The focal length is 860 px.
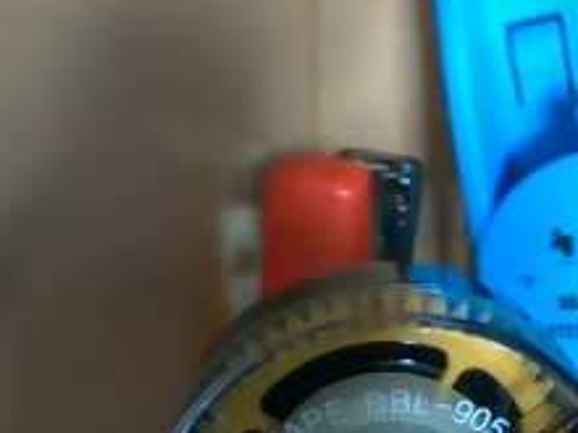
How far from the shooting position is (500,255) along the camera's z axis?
6.01 inches

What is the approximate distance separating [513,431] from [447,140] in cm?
11.4

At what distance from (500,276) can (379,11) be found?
0.07 m

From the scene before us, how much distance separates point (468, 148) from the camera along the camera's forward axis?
156 millimetres

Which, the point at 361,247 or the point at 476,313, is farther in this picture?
the point at 361,247

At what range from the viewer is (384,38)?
19.0 centimetres

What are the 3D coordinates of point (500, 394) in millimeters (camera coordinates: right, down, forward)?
(20, 17, 79)

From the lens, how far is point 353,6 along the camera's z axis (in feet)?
0.63

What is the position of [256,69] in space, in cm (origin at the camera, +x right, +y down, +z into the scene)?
(-0.6, -3.1, 18.1)

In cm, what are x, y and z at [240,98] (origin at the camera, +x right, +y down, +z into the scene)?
(-0.9, -2.4, 17.8)

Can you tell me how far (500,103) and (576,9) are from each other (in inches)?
0.84

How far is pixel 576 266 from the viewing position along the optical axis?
5.73 inches

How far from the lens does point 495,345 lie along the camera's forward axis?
78 millimetres

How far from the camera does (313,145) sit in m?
0.20

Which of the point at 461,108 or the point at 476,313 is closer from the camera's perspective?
the point at 476,313

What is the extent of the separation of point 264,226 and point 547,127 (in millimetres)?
57

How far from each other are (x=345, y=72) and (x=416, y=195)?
40mm

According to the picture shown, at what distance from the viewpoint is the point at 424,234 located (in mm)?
189

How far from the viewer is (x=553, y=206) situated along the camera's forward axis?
146 mm
